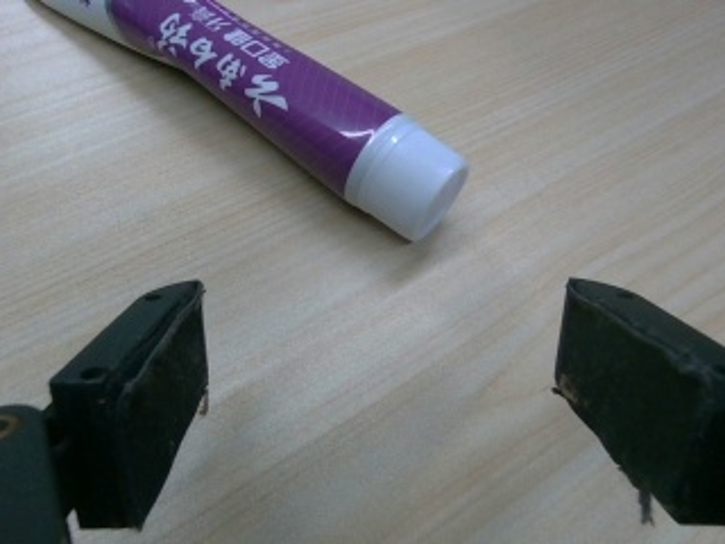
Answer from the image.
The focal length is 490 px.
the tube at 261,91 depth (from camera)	13.9 cm
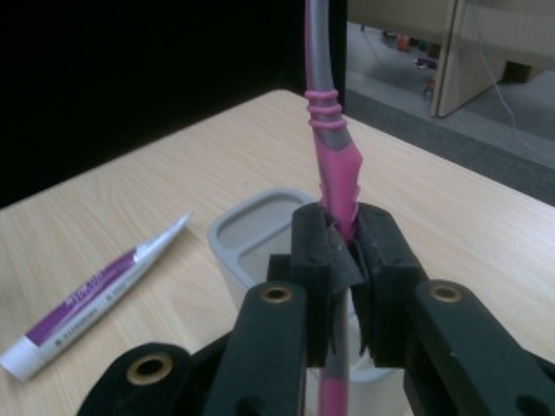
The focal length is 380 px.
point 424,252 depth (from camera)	36.3 cm
